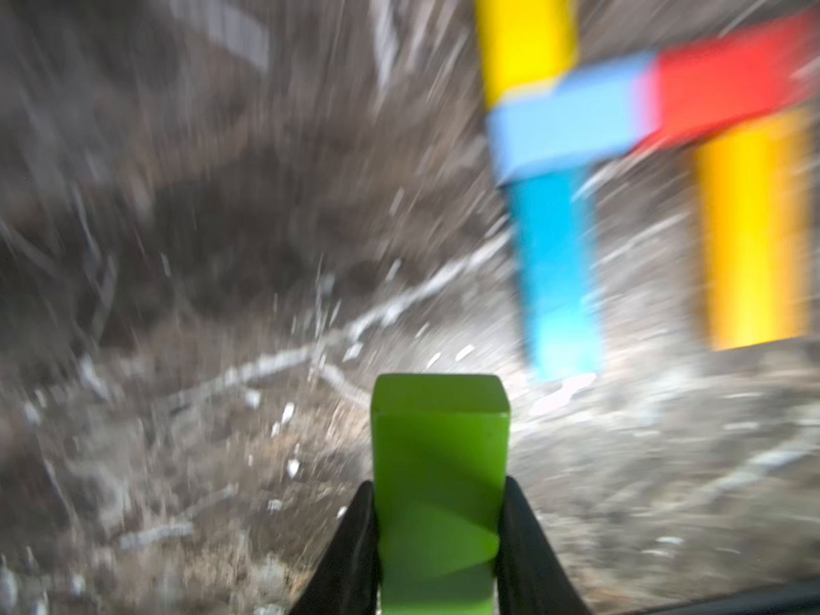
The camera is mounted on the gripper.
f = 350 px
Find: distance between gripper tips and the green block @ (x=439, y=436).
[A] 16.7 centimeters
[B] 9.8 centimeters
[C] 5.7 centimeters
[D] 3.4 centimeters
D
